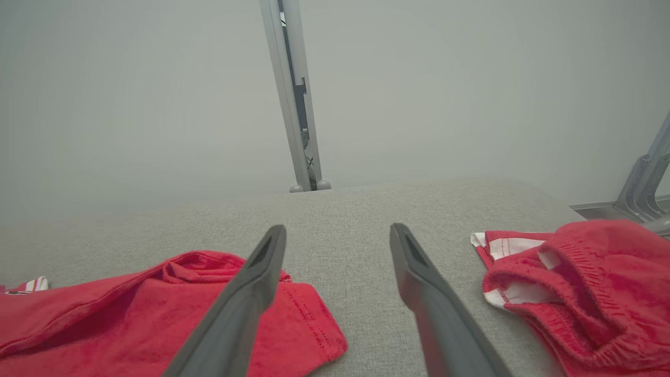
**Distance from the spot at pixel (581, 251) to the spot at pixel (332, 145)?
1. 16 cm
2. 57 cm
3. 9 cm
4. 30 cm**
2.

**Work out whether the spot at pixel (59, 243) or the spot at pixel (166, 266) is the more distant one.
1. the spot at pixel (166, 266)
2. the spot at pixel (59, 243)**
2.

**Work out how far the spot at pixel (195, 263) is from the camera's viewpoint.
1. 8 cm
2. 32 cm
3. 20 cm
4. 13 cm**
3.

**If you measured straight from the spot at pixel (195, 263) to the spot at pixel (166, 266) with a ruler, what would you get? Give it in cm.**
2 cm

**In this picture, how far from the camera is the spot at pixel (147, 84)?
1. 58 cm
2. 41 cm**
1.

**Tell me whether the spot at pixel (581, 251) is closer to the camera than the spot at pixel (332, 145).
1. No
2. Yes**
2.

